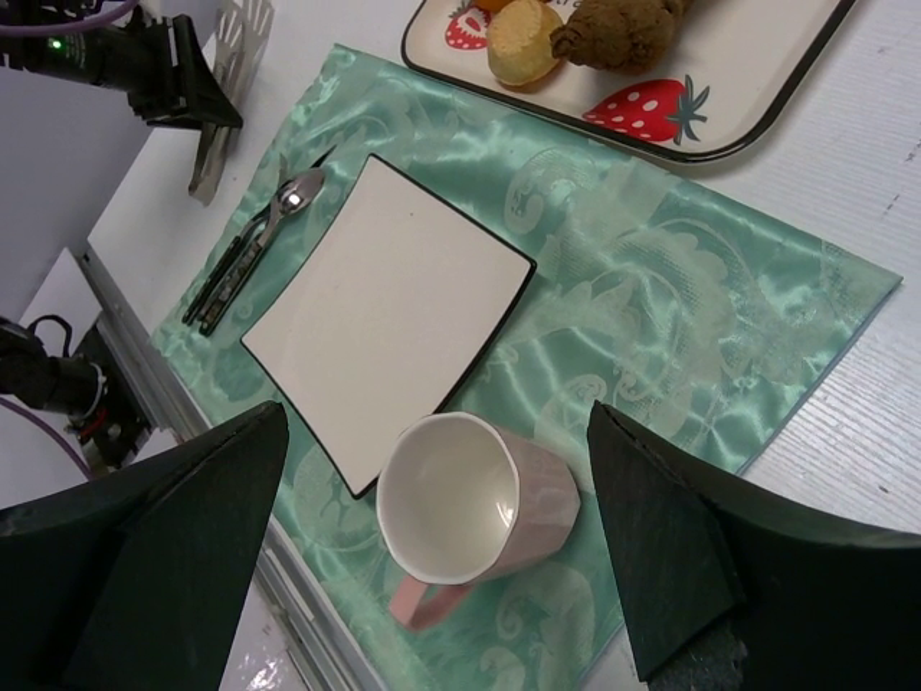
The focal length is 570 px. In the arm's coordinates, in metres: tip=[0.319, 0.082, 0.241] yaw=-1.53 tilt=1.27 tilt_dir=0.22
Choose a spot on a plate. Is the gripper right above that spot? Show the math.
Plate: pixel (405, 294)
Spot straight below the gripper: (634, 493)
Gap right in the image ≈ -0.165 m
Gap up in the image ≈ 0.161 m
Image right, in the arm's axes = (cos(yaw), sin(yaw)) = (cos(-1.53), sin(-1.53)) = (0.041, -0.999)
Image up, in the arm's axes = (-sin(yaw), cos(yaw)) = (0.999, 0.041)
Move = gap right * image right + gap up * image up = -0.165 * (0.041, -0.999) + 0.161 * (0.999, 0.041) = (0.154, 0.171) m
New position = tip + move = (0.319, 0.082) + (0.154, 0.171) = (0.473, 0.253) m
Length of the move = sqrt(0.154^2 + 0.171^2) = 0.230 m
Lined up (within 0.02 m)? 0.230 >= 0.02, so no
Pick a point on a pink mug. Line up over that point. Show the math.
Pink mug: pixel (478, 503)
Spot straight below the gripper: (634, 493)
Gap right in the image ≈ -0.079 m
Gap up in the image ≈ -0.007 m
Image right, in the arm's axes = (cos(yaw), sin(yaw)) = (cos(-1.53), sin(-1.53)) = (0.041, -0.999)
Image up, in the arm's axes = (-sin(yaw), cos(yaw)) = (0.999, 0.041)
Move = gap right * image right + gap up * image up = -0.079 * (0.041, -0.999) + (-0.007) * (0.999, 0.041) = (-0.010, 0.079) m
New position = tip + move = (0.319, 0.082) + (-0.010, 0.079) = (0.309, 0.161) m
Length of the move = sqrt((-0.010)^2 + 0.079^2) = 0.080 m
Lined up before the move (within 0.02 m)? 0.080 >= 0.02, so no
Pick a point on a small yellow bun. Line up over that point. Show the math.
Small yellow bun: pixel (520, 32)
Spot straight below the gripper: (634, 493)
Gap right in the image ≈ -0.043 m
Gap up in the image ≈ 0.338 m
Image right, in the arm's axes = (cos(yaw), sin(yaw)) = (cos(-1.53), sin(-1.53)) = (0.041, -0.999)
Image up, in the arm's axes = (-sin(yaw), cos(yaw)) = (0.999, 0.041)
Move = gap right * image right + gap up * image up = -0.043 * (0.041, -0.999) + 0.338 * (0.999, 0.041) = (0.336, 0.057) m
New position = tip + move = (0.319, 0.082) + (0.336, 0.057) = (0.655, 0.139) m
Length of the move = sqrt(0.336^2 + 0.057^2) = 0.341 m
Lined up before the move (within 0.02 m)? 0.341 >= 0.02, so no
